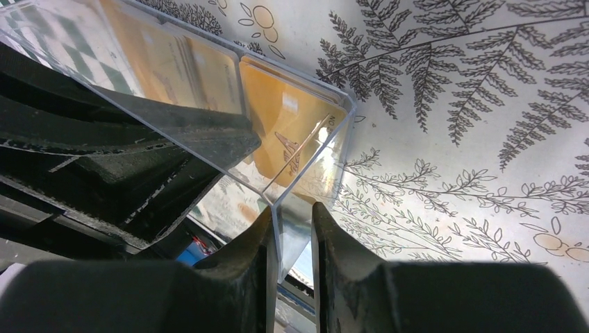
Find the distance between the surface at x=319, y=197 and the camera. In cm, please.

Roughly 20.3 centimetres.

Which object, the surface at x=181, y=217 or the surface at x=200, y=232, has more distance to the camera?

The surface at x=200, y=232.

From the viewpoint of this shot, is the surface at x=546, y=285 under 1 centimetre away?

No.

Estimate, in the real 3D scene, the distance from the surface at x=424, y=37 to the surface at x=200, y=232. In cm, please.

Roughly 50.5 centimetres.

What's the camera's distance to the surface at x=18, y=217? In cm, please.

Roughly 10.3 centimetres.

how far apart the surface at x=319, y=197 and the surface at x=546, y=285
In cm, please.

Roughly 17.2 centimetres.

